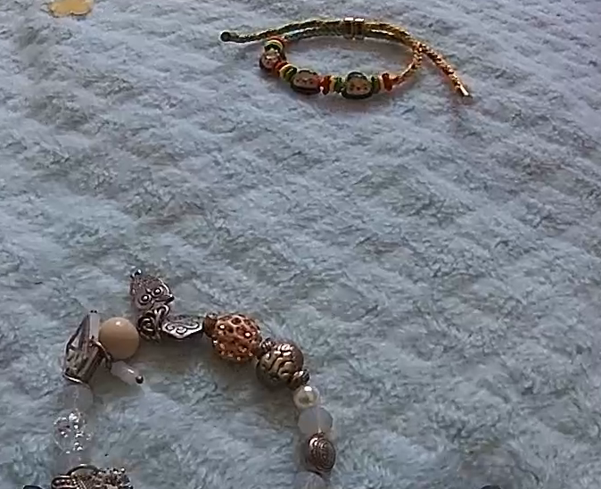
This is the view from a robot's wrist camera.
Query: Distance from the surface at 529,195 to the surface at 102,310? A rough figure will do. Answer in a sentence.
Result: A string stretched from the surface at 102,310 to the surface at 529,195 would measure 13 centimetres.
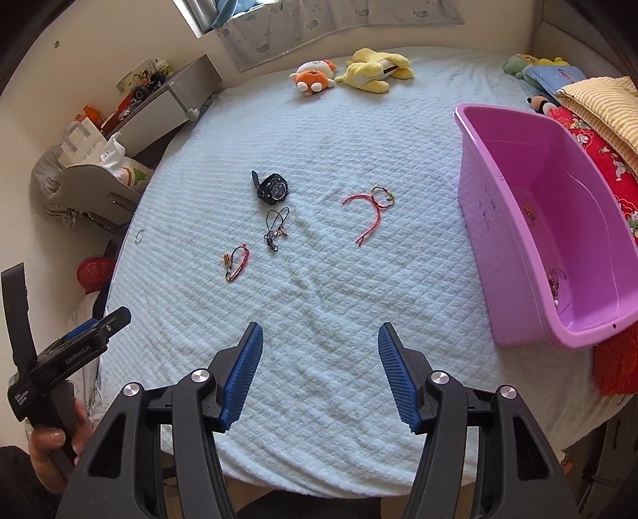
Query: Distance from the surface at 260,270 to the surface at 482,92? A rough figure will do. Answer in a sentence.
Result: A string stretched from the surface at 482,92 to the surface at 260,270 would measure 90 centimetres.
